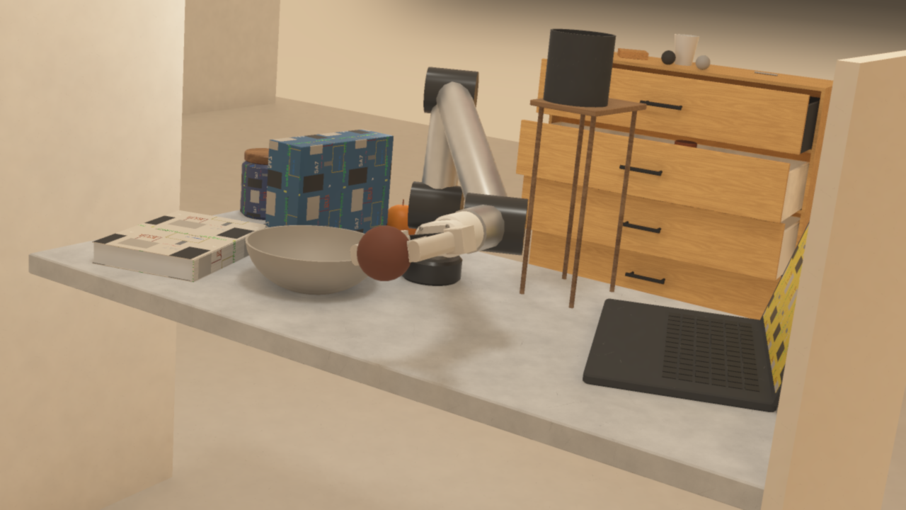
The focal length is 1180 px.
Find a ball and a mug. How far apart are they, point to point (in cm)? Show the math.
Ball: at (383, 253), depth ≈ 117.5 cm
Mug: at (579, 68), depth ≈ 156.9 cm
Gap across the image ≈ 34.1 cm
Depth gap = 156.9 − 117.5 = 39.4 cm
Distance = √(gap across the image² + depth gap²) = √(34.1² + 39.4²) = 52.1 cm
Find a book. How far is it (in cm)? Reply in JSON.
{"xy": [177, 246], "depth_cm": 165.9}
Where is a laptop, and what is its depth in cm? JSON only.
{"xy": [698, 348], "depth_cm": 147.9}
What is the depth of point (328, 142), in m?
1.742
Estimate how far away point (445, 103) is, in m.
1.661
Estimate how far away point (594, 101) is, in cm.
158.6
